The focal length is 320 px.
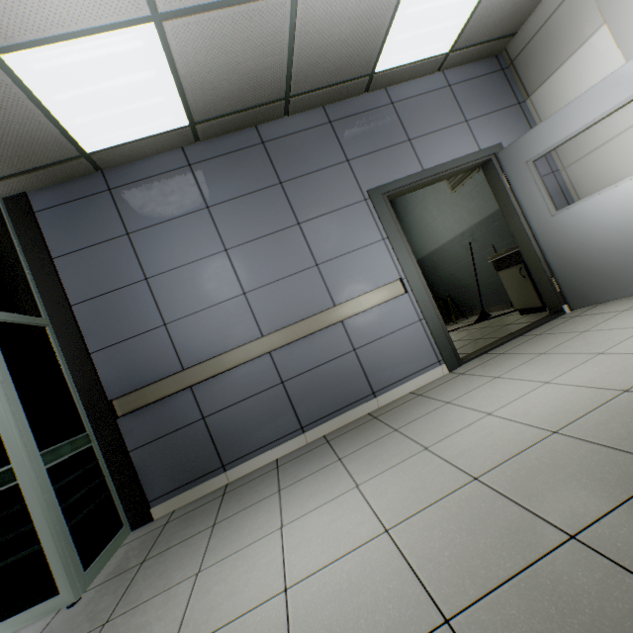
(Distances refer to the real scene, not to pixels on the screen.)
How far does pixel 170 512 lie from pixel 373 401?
214 centimetres

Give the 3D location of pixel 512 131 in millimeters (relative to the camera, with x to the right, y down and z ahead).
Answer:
(2445, -2309, 3941)

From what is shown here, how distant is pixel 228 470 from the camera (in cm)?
299

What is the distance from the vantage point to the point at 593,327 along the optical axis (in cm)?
287

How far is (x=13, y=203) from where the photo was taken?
9.78 ft

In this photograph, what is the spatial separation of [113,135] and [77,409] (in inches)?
96.9

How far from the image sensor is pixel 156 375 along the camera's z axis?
3.01 meters

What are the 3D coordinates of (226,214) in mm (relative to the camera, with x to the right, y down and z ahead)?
(-931, -1064, 3291)

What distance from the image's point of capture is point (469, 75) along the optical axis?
12.9 ft

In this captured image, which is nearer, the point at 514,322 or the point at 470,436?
the point at 470,436

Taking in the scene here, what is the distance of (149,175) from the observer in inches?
127

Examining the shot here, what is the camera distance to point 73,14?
1900mm

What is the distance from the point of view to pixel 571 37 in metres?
3.35

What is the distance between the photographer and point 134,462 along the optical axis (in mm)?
2895

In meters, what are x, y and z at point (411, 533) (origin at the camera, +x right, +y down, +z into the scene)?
(0.41, 0.94, 1.37)

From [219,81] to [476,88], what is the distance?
10.4ft

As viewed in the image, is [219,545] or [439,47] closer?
[219,545]

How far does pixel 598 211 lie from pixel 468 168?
1415mm

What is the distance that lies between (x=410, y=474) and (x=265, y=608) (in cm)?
96

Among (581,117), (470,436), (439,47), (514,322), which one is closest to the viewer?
(470,436)

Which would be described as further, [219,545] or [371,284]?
[371,284]

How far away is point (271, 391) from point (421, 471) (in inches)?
67.4

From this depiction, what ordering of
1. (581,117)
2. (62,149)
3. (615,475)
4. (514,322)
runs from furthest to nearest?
(514,322) → (581,117) → (62,149) → (615,475)
